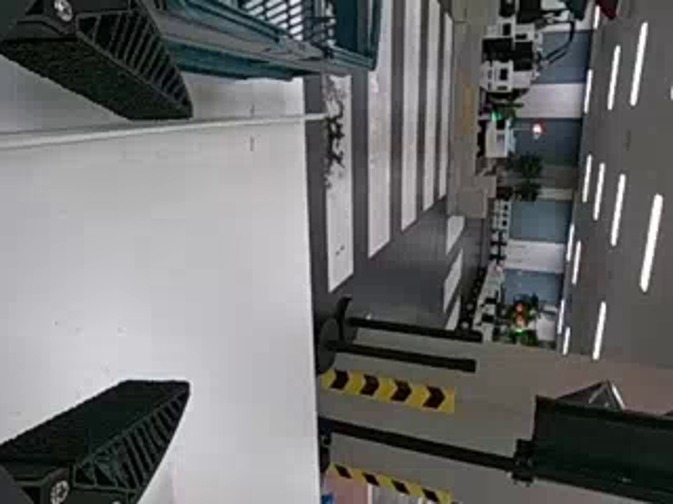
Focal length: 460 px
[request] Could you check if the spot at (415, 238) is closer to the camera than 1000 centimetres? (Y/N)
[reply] Y
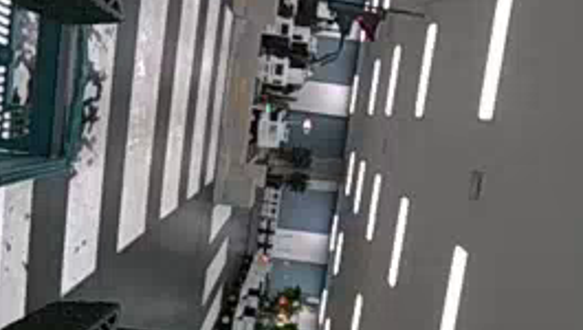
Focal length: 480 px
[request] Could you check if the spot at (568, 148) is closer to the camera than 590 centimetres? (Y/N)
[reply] Y
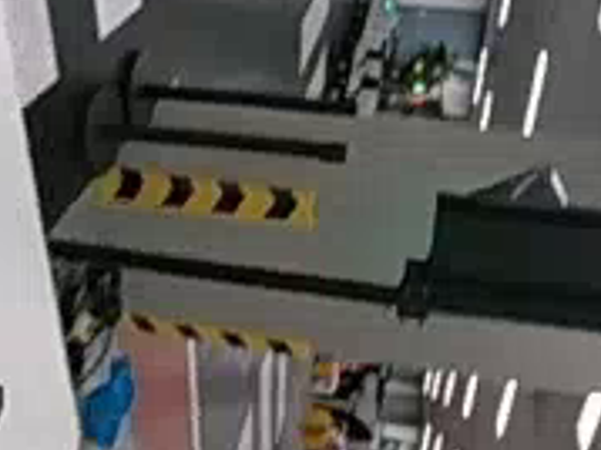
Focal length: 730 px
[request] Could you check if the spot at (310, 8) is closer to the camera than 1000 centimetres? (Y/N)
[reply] Y
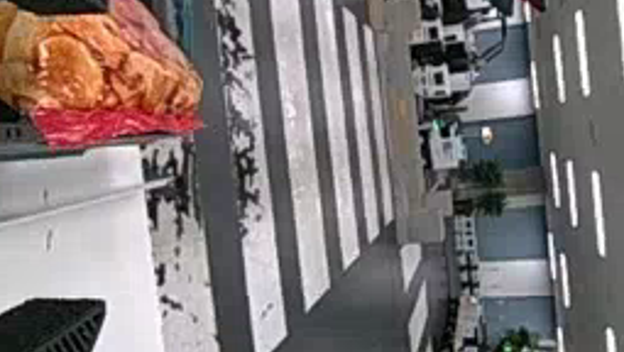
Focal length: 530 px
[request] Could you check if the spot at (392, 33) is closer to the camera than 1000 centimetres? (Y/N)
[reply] Y
